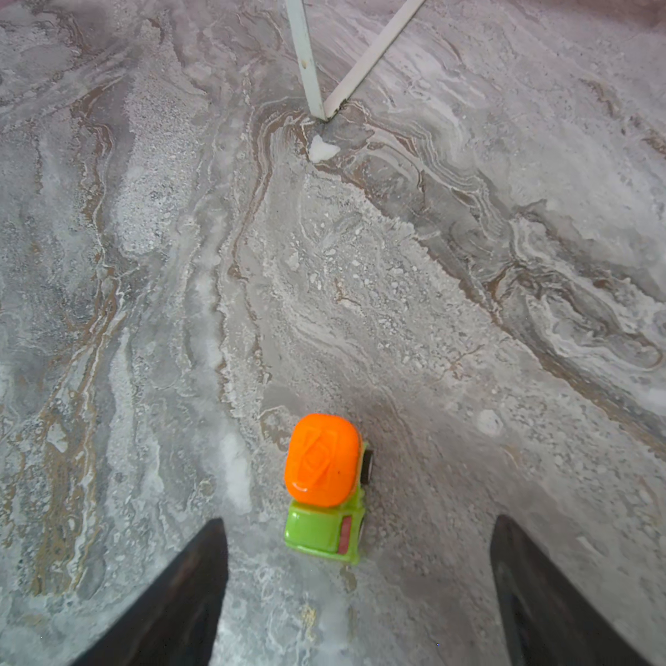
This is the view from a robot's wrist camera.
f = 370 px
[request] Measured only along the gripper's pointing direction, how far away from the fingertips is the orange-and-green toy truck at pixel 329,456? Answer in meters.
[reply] 0.04
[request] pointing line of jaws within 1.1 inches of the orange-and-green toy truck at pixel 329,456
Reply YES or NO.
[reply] YES
